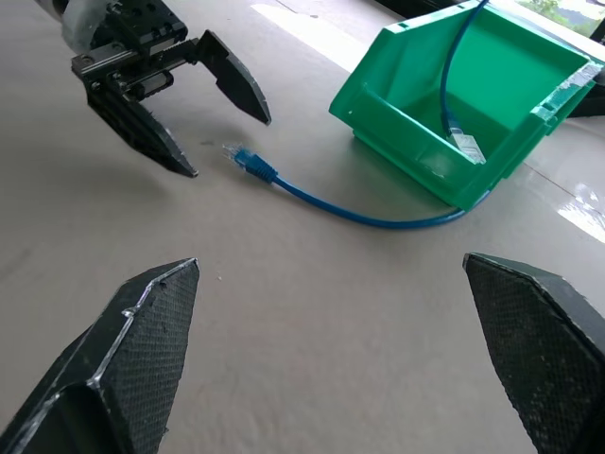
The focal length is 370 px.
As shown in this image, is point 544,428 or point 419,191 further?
point 419,191

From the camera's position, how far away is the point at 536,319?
0.233 feet

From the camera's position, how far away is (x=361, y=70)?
260 mm

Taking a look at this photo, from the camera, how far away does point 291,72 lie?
1.106 feet

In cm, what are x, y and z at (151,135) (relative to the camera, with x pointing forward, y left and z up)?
(21.4, 8.4, 5.3)

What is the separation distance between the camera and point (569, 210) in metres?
0.286

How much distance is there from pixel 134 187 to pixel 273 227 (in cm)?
8.6

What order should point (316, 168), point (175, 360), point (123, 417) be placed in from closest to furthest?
point (123, 417), point (175, 360), point (316, 168)

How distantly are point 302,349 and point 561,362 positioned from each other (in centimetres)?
13.0

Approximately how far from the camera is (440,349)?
0.193 meters

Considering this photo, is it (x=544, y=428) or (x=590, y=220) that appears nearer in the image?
(x=544, y=428)

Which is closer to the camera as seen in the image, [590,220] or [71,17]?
[71,17]

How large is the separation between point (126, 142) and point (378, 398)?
7.92 inches

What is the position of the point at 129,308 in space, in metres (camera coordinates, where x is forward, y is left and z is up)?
(0.068, 0.031, -0.015)

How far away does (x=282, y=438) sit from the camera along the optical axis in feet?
0.511

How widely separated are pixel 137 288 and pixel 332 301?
140 mm

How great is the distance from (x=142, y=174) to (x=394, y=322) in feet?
0.562

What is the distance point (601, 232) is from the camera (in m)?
0.276

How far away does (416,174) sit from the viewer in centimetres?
26.6

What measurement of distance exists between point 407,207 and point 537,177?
0.449 feet

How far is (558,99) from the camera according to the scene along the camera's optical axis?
9.49 inches

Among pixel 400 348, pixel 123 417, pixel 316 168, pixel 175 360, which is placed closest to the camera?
pixel 123 417

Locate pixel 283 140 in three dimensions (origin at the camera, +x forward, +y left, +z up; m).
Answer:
(0.275, 0.011, 0.064)
